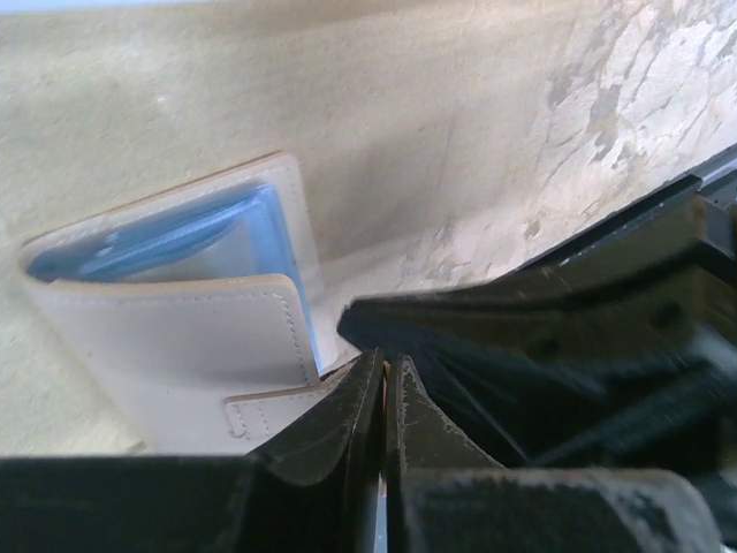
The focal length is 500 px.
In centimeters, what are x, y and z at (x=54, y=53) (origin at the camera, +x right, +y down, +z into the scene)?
(-7.1, -5.1, 12.0)

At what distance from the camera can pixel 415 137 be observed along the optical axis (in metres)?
0.193

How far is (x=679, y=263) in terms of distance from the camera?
0.375 feet

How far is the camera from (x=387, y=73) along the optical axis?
0.170 metres

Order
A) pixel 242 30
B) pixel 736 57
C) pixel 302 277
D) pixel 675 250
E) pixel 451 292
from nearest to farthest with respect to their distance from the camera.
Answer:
pixel 675 250, pixel 242 30, pixel 451 292, pixel 302 277, pixel 736 57

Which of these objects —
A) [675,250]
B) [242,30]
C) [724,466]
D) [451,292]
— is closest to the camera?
[724,466]

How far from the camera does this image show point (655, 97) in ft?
0.919

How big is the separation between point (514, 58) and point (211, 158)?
0.422 ft

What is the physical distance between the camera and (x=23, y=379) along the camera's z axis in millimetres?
158

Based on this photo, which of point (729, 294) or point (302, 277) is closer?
point (729, 294)

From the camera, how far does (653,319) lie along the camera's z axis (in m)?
0.106

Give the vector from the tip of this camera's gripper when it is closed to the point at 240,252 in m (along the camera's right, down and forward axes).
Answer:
(-0.049, -0.033, 0.023)

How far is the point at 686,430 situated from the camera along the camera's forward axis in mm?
107

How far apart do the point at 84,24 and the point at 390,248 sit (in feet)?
0.435

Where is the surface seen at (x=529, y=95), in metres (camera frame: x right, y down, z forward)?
(0.072, -0.081, 0.216)

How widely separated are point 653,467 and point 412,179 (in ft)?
0.443

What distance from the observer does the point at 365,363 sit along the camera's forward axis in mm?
128

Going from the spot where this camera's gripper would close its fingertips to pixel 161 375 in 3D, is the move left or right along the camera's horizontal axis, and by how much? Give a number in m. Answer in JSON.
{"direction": "left", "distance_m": 0.067}

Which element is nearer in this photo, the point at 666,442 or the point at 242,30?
the point at 666,442

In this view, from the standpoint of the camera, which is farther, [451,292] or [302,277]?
[302,277]

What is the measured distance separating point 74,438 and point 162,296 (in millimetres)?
85

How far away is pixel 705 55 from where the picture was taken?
0.287m

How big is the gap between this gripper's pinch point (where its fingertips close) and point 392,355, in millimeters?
22

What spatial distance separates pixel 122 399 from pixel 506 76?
18.8 centimetres

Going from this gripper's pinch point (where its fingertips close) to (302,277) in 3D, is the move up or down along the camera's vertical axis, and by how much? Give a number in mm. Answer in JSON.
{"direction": "up", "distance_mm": 25}

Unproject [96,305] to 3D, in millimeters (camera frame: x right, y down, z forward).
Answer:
(-73, 8, 139)

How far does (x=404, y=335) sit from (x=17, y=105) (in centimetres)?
11.6
